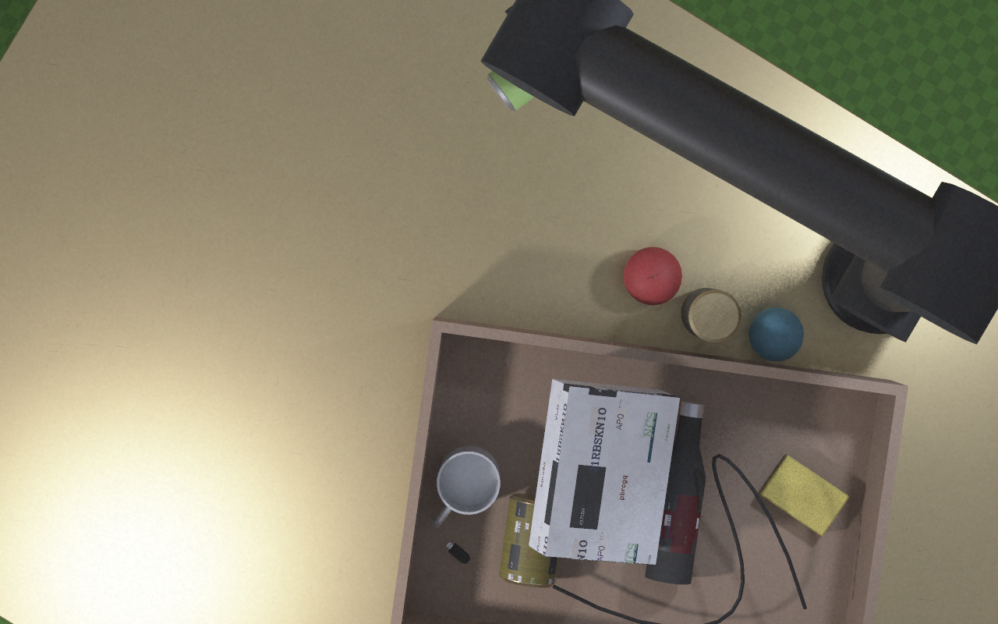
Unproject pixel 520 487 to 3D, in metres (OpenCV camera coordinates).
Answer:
(0.028, 0.229, 2.765)

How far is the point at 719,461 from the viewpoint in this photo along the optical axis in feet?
9.07

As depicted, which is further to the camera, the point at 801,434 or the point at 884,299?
the point at 801,434

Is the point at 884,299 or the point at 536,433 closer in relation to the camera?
the point at 884,299

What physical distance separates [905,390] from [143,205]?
1.00 metres

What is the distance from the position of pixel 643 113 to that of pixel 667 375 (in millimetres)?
733

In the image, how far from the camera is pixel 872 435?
2.76 metres

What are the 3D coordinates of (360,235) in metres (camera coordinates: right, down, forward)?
(-0.180, -0.099, 2.757)

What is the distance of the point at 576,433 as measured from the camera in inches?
101.46

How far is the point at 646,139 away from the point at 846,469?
0.50m

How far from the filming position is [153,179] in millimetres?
2755

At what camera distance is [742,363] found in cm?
264.2

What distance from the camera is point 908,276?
2.02 metres

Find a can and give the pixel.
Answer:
(711, 314)

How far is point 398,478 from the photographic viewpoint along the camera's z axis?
2.77 meters

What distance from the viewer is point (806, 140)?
6.757 feet

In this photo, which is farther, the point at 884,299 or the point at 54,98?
the point at 54,98

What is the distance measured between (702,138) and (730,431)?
2.529ft
